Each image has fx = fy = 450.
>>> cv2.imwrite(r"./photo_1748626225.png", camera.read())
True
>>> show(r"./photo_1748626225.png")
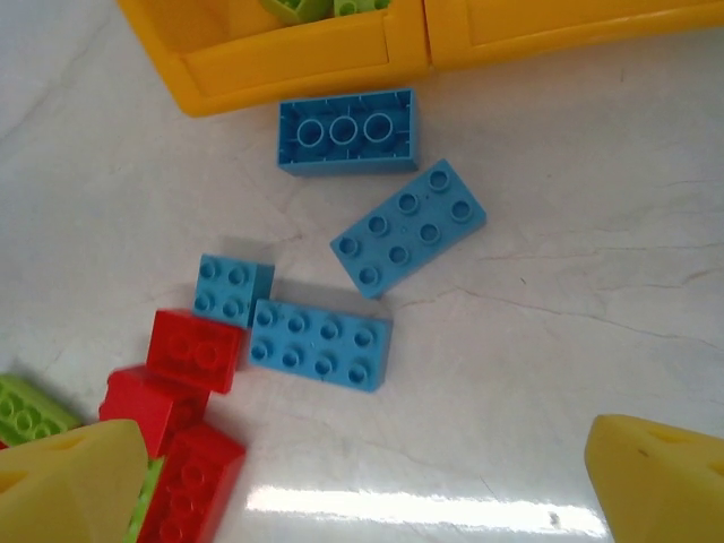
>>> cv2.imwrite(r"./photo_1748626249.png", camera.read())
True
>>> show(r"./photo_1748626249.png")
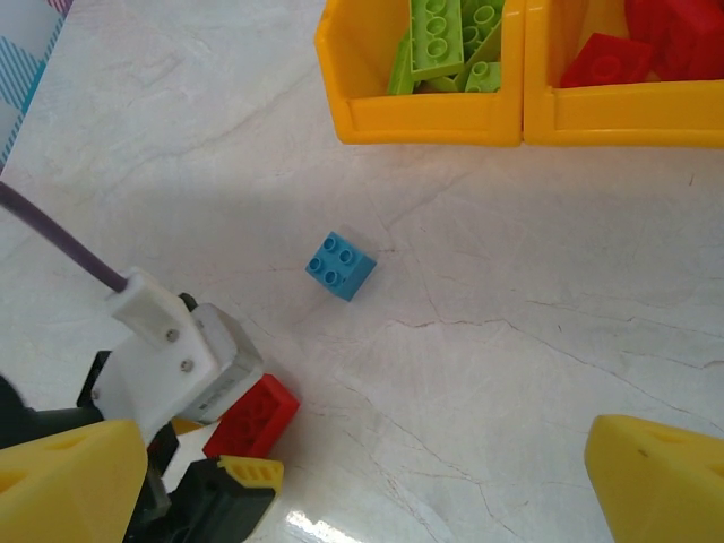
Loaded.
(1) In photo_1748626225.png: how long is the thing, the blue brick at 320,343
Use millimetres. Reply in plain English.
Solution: Estimated 65mm.
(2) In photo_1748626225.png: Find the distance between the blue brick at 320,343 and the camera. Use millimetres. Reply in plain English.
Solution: 202mm or so.
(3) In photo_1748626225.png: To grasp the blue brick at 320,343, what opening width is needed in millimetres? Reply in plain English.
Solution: Something like 32mm.
